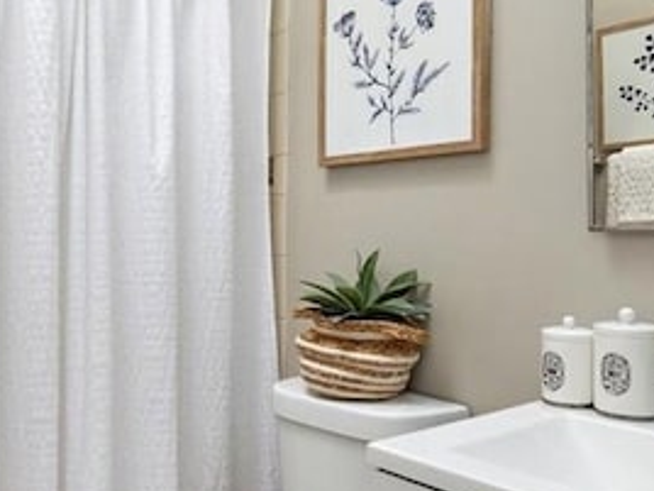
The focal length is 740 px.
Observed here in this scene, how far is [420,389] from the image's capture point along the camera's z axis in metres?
1.54

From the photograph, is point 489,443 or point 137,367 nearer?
point 489,443

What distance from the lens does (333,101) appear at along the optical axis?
173 centimetres

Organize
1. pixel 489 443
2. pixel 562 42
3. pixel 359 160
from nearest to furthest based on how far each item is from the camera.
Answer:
pixel 489 443 → pixel 562 42 → pixel 359 160

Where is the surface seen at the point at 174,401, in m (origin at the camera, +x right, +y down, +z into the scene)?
(-0.33, 0.33, 1.54)

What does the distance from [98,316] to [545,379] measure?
33.0 inches

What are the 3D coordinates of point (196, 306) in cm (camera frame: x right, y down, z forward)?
(-30, 14, 166)

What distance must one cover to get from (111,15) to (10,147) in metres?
0.37

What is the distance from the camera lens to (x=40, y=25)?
138 centimetres

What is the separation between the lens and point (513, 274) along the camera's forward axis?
1407mm

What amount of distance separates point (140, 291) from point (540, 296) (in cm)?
79

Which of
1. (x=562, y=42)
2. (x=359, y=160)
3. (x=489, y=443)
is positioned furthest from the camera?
(x=359, y=160)

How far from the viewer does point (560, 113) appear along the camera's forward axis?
4.41 ft

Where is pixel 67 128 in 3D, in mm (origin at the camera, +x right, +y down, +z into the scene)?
(-528, -236, 1452)

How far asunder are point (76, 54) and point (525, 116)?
2.86ft

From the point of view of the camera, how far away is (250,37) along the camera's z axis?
71.9 inches

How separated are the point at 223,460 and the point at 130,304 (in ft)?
1.41

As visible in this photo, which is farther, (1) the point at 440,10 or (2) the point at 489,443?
(1) the point at 440,10

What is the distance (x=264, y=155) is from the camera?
1826 millimetres

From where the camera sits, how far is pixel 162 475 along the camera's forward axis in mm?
1523

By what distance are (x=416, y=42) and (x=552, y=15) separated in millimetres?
295

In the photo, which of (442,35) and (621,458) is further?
(442,35)

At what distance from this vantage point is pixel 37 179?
137 cm
